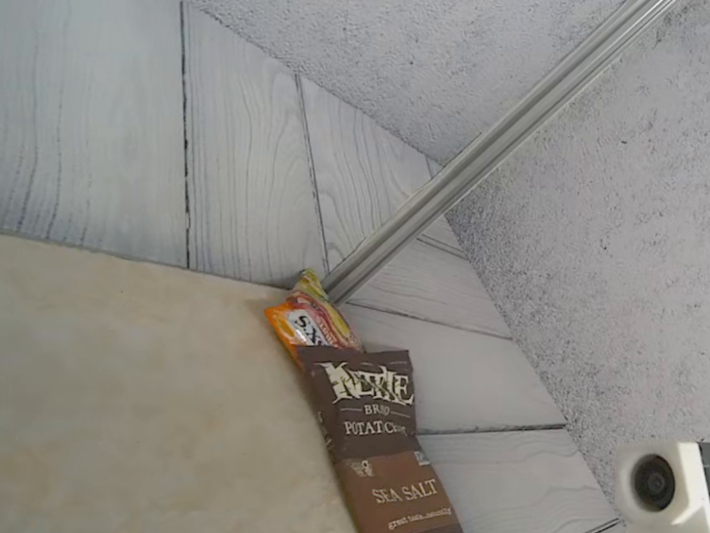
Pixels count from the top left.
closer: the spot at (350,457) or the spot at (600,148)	the spot at (350,457)
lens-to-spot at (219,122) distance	77.6 cm
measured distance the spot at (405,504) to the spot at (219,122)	44.0 cm
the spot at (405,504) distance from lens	70.0 cm
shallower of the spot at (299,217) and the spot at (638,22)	the spot at (638,22)
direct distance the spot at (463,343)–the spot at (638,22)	47.0 cm
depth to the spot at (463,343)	92.1 cm
